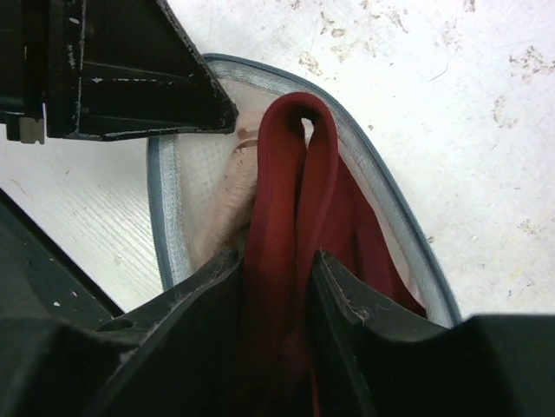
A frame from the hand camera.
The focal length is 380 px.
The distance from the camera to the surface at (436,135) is 28.1 cm.
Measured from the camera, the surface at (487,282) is 27.6 cm away.
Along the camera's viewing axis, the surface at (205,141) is 19.1 cm out.
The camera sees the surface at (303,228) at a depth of 13.8 cm.
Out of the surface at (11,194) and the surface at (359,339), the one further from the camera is the surface at (11,194).
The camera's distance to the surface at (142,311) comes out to 8.2 cm.
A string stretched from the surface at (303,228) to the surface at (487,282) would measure 20.8 cm.
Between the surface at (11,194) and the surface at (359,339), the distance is 29.7 cm.
